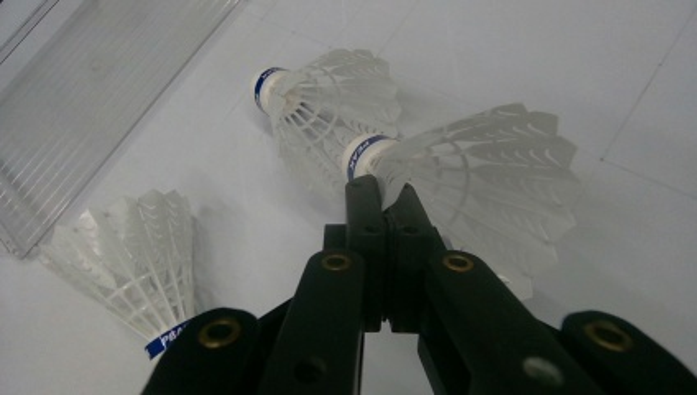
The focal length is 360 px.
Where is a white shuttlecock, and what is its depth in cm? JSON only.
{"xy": [122, 255], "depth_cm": 14.5}
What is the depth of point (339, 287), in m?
0.067
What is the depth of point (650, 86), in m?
0.153
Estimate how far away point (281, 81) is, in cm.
17.4
